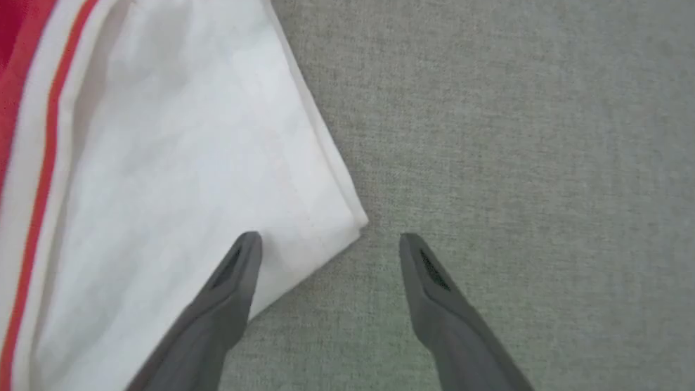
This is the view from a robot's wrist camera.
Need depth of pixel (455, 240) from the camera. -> Around 12.9 centimeters.
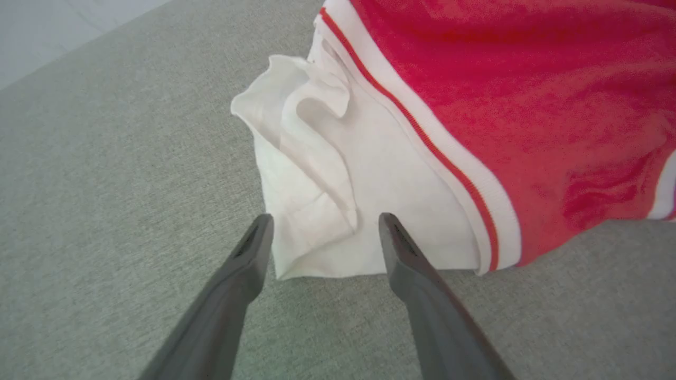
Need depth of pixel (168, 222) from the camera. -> Around 13.0 centimeters.
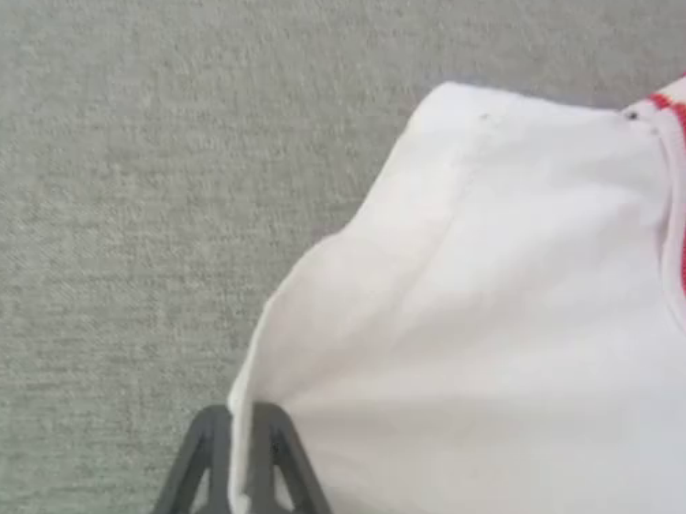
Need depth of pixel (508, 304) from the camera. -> Around 14.3 centimeters.
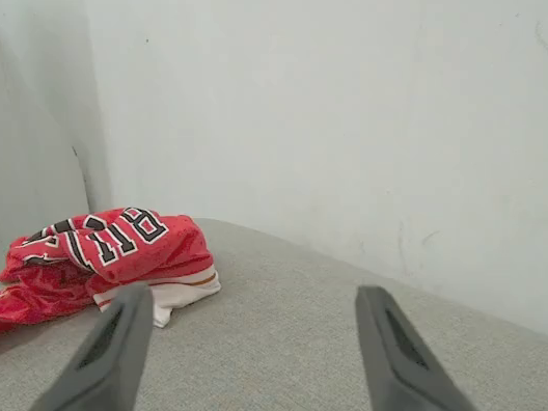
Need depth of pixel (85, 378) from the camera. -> Around 8.1 centimeters.
